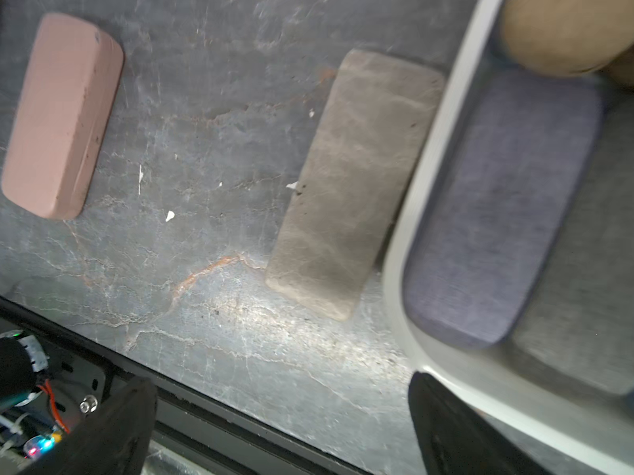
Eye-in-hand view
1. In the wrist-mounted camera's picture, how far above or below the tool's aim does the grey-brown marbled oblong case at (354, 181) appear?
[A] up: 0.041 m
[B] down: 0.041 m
[A] up: 0.041 m
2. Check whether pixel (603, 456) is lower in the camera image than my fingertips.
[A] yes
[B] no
[A] yes
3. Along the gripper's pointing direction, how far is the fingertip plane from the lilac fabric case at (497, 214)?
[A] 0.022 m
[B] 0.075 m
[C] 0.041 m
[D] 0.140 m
[B] 0.075 m
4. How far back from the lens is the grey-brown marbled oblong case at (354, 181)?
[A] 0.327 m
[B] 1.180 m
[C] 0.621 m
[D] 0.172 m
[D] 0.172 m
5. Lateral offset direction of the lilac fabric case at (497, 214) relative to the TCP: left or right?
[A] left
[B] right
[B] right
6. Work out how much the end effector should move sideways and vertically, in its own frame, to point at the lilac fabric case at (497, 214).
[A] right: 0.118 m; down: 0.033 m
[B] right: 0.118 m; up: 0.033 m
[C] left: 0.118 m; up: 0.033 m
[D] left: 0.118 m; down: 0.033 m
[B] right: 0.118 m; up: 0.033 m
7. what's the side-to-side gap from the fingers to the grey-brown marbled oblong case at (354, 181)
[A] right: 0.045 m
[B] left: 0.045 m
[A] right: 0.045 m
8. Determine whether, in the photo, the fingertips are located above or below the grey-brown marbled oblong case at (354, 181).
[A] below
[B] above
[A] below
